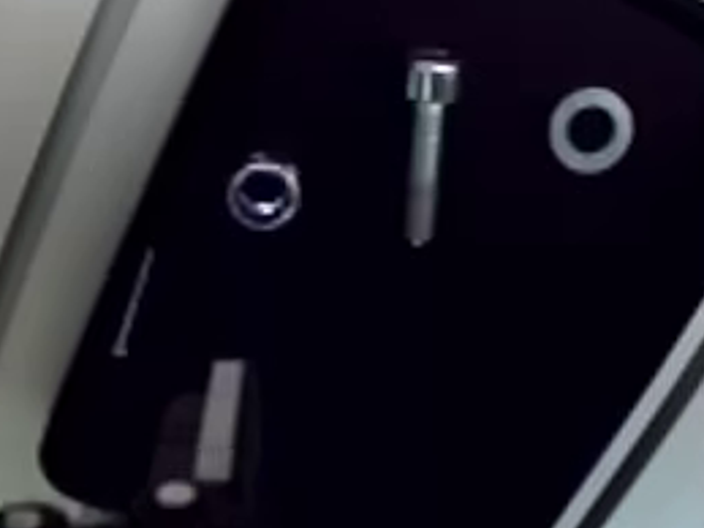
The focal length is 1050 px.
Q1. Using depth, how far is the point at 286,140 from the point at 183,17? A rough figure will do.
A1. 41 mm

Q2. Point to a nut, then give the depth in mm.
A2. 262,191, 265 mm

Q3. How far from the camera would you say the washer at 591,129 is? A rough figure will do.
A3. 270 mm

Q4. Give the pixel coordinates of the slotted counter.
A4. no slotted counter in this image

